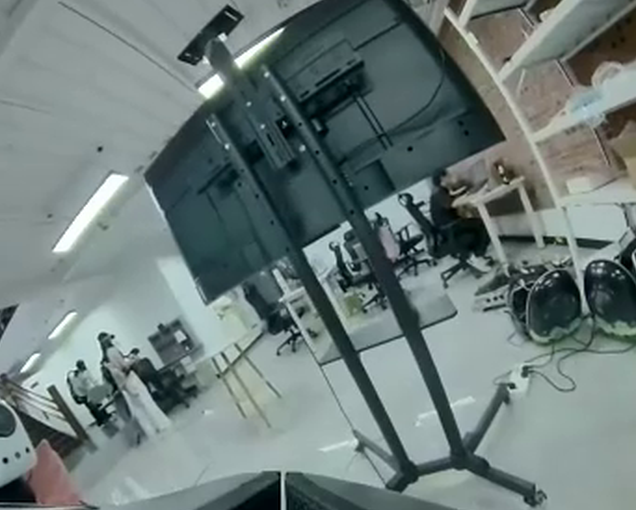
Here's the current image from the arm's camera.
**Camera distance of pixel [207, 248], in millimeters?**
1086mm

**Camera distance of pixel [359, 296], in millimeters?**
4136mm

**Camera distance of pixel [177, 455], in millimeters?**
2017mm

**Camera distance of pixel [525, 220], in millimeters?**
3084mm

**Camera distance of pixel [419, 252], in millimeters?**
4908mm

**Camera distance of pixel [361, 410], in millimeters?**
1560mm

